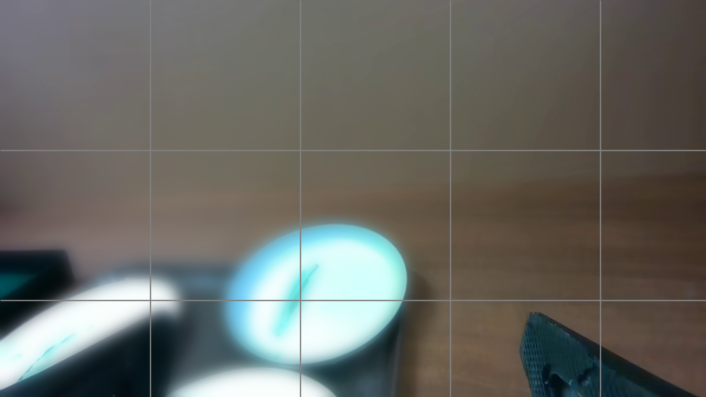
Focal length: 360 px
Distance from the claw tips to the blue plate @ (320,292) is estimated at eleven inches.
